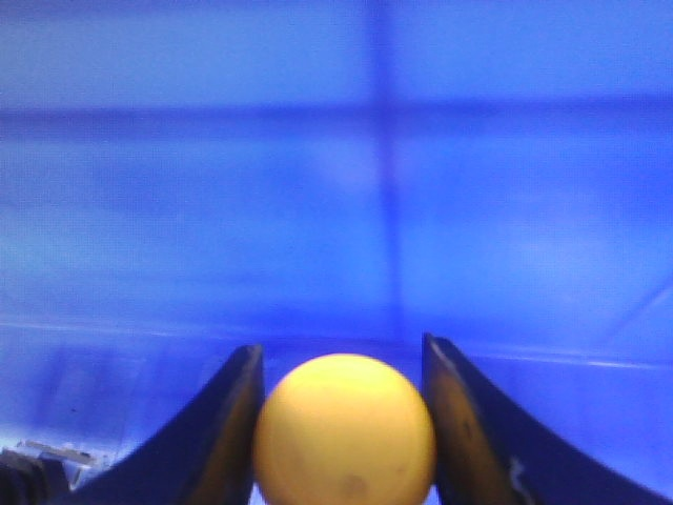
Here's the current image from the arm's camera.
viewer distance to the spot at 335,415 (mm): 102
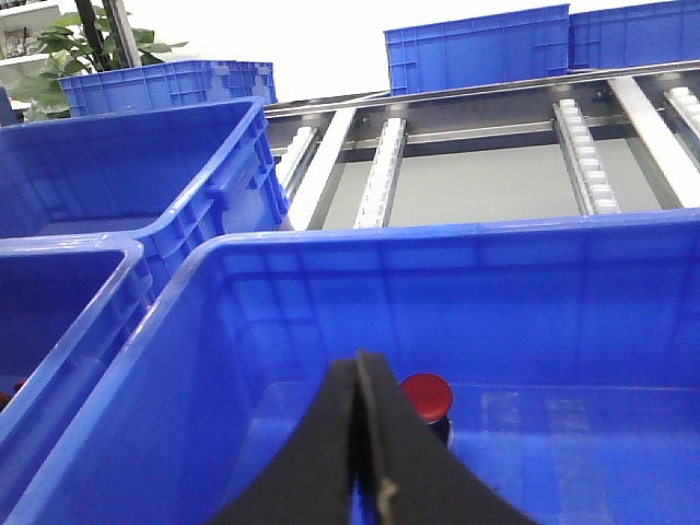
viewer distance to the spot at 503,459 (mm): 406
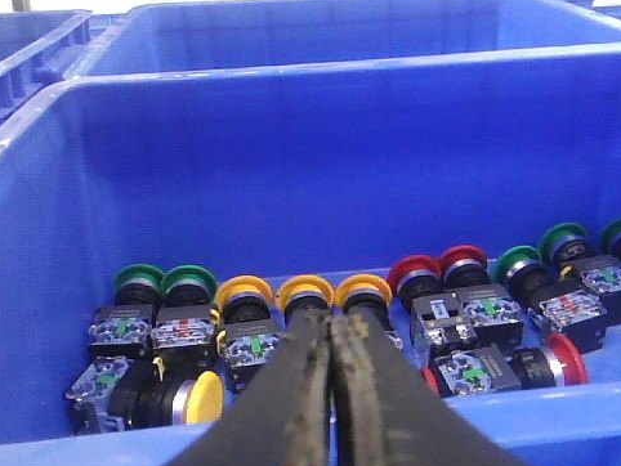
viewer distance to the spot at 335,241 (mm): 466
